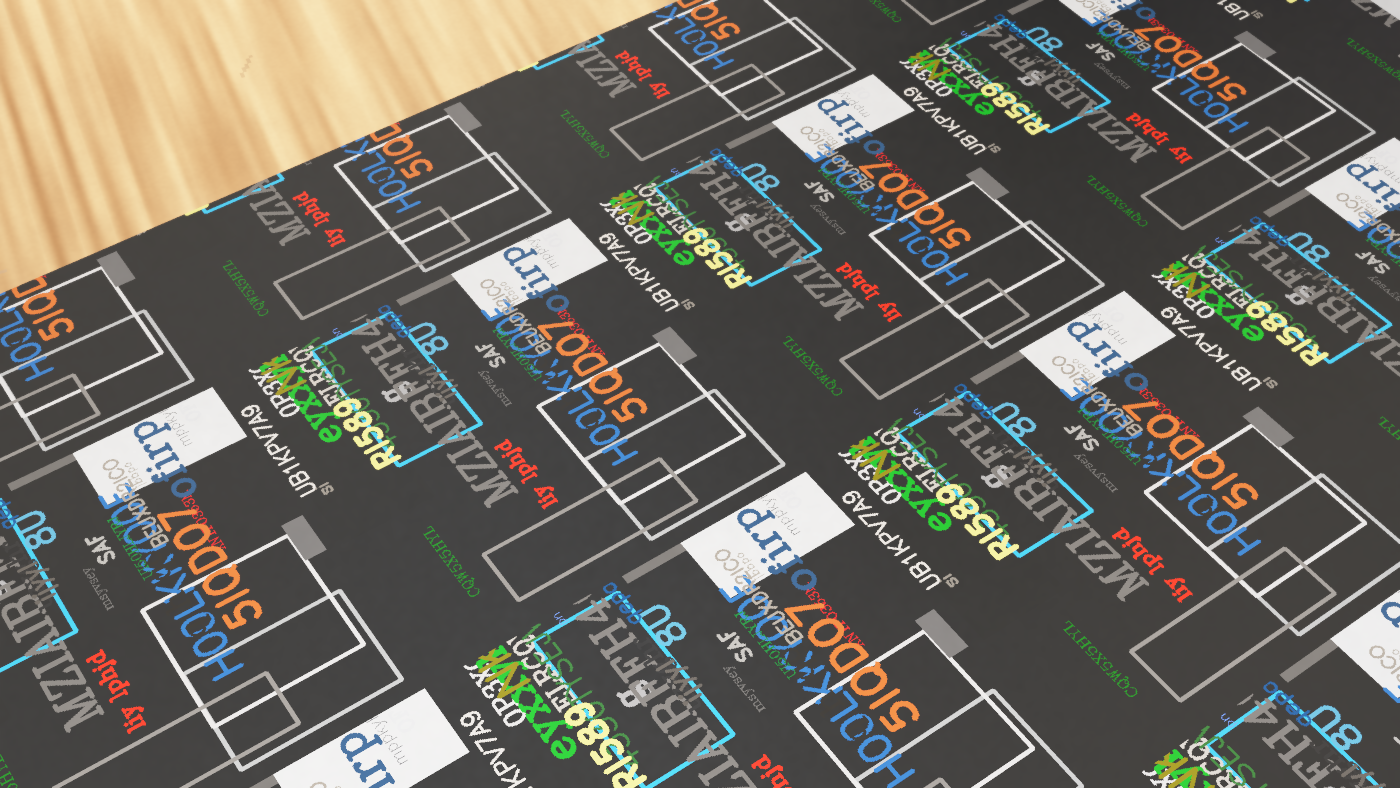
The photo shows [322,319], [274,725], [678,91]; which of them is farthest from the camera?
[678,91]

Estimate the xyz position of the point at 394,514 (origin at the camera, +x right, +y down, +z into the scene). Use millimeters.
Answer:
(-37, 15, 229)

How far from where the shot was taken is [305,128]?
29.5 cm

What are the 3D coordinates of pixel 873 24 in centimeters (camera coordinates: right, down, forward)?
(2.7, -5.8, 29.1)

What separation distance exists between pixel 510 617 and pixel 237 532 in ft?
0.118

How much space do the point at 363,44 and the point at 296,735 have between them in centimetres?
13.9

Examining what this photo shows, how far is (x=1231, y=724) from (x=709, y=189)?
0.343 feet

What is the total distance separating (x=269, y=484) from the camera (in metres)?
0.231

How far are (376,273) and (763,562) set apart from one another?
0.070m

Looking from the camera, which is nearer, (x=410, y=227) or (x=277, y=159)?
(x=410, y=227)

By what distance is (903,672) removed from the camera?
215mm

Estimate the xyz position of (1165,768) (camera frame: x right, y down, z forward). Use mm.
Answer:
(52, 42, 208)

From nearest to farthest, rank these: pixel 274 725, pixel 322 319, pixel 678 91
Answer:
pixel 274 725 < pixel 322 319 < pixel 678 91

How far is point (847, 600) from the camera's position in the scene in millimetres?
221

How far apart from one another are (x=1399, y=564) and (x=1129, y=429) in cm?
3.6

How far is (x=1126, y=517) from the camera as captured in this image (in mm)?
230

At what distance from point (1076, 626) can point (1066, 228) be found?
0.219ft

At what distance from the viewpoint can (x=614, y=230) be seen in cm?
26.1

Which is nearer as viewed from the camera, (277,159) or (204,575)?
(204,575)

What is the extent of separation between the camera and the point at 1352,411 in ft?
0.792

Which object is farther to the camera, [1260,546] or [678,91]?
[678,91]

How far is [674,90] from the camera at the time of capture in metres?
0.280

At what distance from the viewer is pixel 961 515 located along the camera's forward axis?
23.0 centimetres
